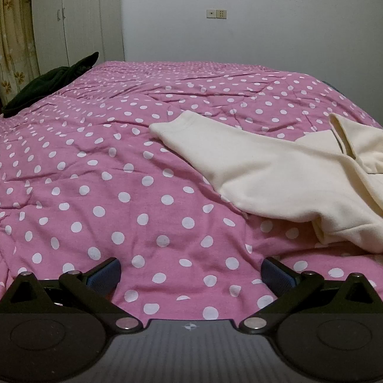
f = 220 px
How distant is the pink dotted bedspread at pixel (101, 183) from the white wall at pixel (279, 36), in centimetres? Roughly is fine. Best guess: 215 centimetres.
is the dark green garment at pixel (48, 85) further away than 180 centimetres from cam no
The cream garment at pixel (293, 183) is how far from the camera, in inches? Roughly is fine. 7 inches or so.
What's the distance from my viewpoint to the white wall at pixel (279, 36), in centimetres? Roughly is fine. 151 centimetres from the camera.
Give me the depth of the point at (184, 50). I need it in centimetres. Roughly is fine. The camera is 176 centimetres from the point at (184, 50).
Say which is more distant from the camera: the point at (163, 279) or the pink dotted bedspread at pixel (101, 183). The pink dotted bedspread at pixel (101, 183), by depth.
